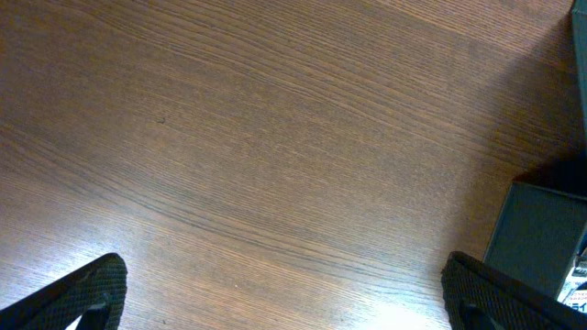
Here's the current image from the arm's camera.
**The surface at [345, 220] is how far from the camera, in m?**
Depth: 0.311m.

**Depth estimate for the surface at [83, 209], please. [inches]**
I'd say 12.3in.

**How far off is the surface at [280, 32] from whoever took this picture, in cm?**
Somewhere near 28.5cm.

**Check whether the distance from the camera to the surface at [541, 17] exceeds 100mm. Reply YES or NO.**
YES

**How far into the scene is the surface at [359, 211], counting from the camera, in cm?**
The depth is 30.9cm.

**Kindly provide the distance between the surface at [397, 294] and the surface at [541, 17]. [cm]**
Roughly 30.9cm in a straight line.

